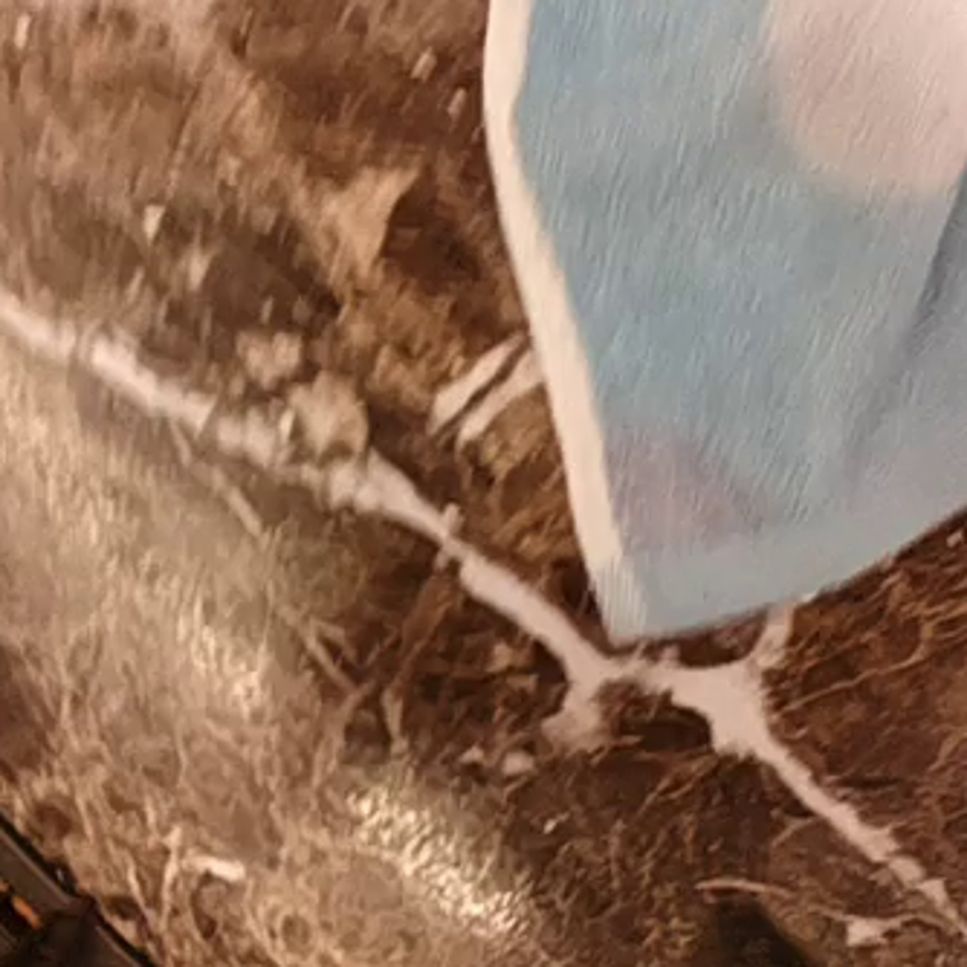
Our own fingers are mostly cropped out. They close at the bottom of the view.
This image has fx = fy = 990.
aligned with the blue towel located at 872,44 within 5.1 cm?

No.

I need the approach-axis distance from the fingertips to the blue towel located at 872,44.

11 cm.

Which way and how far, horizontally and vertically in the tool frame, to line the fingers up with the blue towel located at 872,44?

Right by 8 cm and up by 9 cm.

